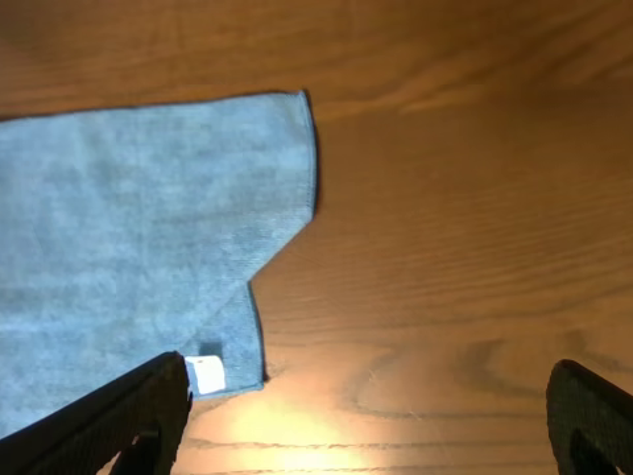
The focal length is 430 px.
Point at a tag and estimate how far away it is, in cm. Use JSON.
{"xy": [209, 370], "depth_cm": 33.6}
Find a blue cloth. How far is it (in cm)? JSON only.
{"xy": [139, 203], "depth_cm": 34.3}
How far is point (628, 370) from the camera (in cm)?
30.7
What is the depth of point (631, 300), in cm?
30.8
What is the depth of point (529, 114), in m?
0.32
